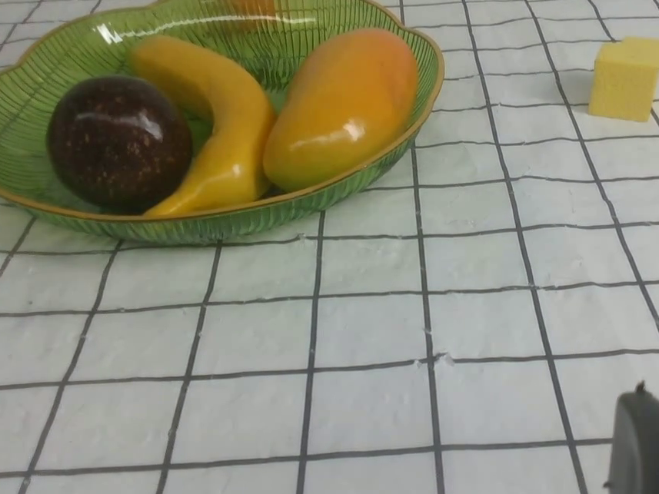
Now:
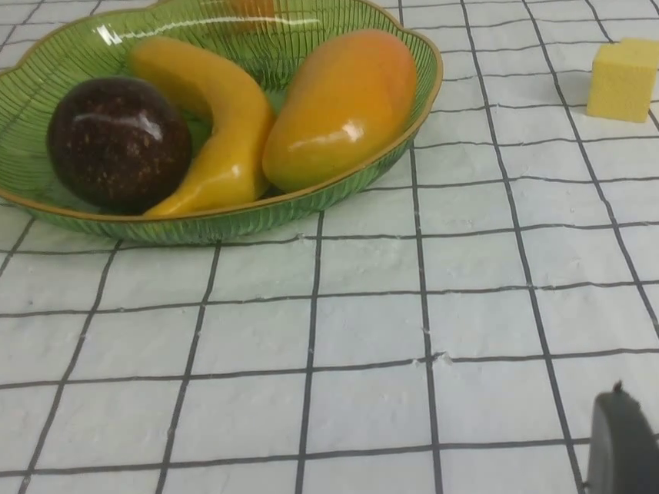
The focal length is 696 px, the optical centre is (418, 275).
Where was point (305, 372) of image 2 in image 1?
[306, 372]
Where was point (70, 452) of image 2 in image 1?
[70, 453]
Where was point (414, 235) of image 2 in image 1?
[416, 235]
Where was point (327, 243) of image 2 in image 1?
[328, 243]
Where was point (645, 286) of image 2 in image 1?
[648, 286]
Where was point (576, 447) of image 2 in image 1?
[579, 448]
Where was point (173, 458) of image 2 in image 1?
[174, 459]
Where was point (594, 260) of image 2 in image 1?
[597, 260]
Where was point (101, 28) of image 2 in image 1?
[101, 26]
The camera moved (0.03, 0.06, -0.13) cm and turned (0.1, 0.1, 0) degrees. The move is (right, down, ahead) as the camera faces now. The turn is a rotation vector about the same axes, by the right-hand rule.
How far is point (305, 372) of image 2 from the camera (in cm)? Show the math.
In image 1: (306, 372)
Lens distortion: small
Without the rotation = (306, 372) rotated by (-0.1, -0.1, 0) degrees = (305, 373)
Parallax in y = 373 − 372 = 1 px, too small to triangulate
Depth ≈ 27.8 cm
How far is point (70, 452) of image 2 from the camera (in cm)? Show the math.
In image 1: (70, 453)
Lens distortion: small
Without the rotation = (70, 453) rotated by (-0.1, -0.1, 0) degrees = (68, 454)
Parallax in x = 68 − 70 = -2 px, too small to triangulate
Depth ≈ 25.4 cm
